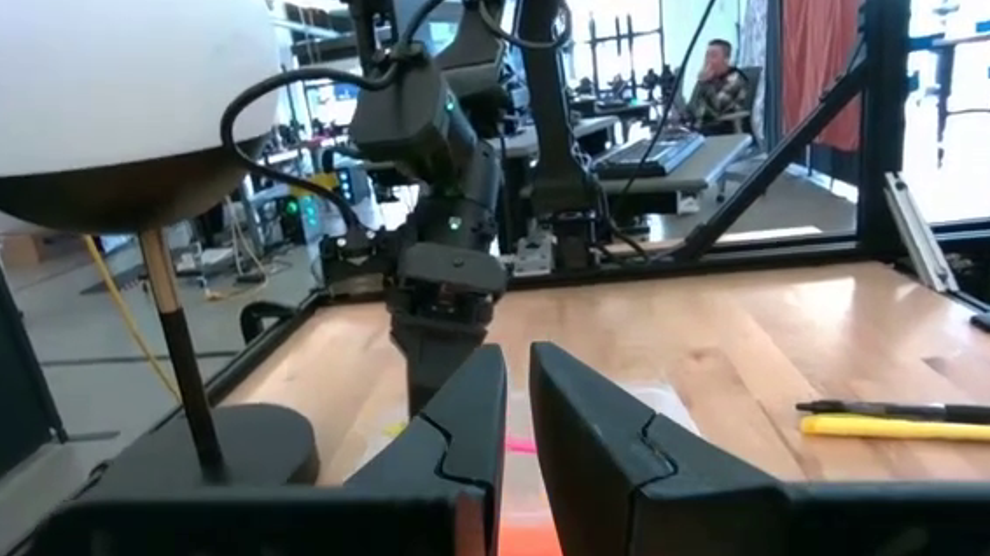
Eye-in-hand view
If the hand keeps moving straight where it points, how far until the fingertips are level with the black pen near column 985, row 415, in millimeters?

218 mm

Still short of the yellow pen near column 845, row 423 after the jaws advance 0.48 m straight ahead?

No

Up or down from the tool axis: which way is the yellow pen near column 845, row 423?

Down

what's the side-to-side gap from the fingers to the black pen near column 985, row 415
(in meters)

Right: 0.335 m

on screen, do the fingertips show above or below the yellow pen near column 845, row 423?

Above

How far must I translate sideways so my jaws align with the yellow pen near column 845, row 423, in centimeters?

Right: 25.2 cm

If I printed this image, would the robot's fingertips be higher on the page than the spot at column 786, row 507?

Yes

